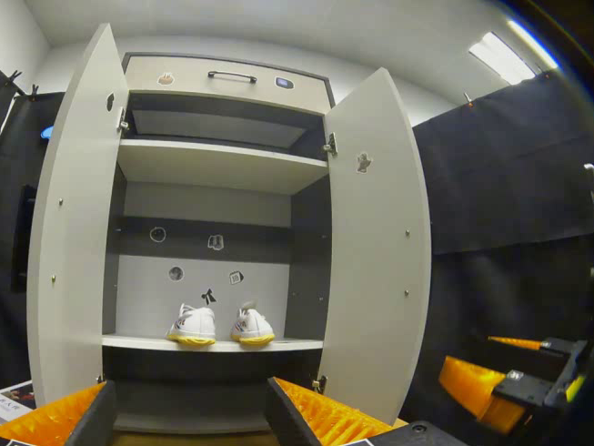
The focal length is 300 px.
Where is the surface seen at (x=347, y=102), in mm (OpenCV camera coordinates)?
(128, -292, 580)

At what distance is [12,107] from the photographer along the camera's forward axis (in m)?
0.64

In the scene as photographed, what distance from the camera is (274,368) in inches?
28.68

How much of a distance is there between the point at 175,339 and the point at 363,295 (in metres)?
0.34

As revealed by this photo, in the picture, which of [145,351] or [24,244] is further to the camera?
[145,351]

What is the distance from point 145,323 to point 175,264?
20.7cm

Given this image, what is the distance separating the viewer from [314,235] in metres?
0.70

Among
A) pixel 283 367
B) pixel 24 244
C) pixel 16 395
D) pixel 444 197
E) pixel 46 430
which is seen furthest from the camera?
pixel 444 197

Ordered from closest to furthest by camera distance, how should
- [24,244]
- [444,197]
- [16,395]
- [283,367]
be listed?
[24,244], [16,395], [283,367], [444,197]

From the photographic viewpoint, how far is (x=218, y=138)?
79.5 cm

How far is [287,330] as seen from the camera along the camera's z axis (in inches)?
30.45

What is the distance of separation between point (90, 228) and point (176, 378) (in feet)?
1.77

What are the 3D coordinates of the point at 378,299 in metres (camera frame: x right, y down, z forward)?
(0.138, 0.130, 0.441)

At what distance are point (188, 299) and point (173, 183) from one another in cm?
37.2

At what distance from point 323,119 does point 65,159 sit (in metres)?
0.58

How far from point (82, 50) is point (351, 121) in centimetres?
172.6

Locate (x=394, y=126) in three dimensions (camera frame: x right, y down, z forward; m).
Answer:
(0.173, -0.180, 0.443)

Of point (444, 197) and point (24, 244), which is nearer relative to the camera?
point (24, 244)

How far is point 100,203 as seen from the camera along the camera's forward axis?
1.279ft

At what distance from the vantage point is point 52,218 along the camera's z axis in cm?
22.0

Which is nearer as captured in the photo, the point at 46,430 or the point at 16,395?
the point at 46,430

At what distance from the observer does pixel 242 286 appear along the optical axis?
30.66 inches

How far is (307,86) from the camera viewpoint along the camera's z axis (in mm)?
685
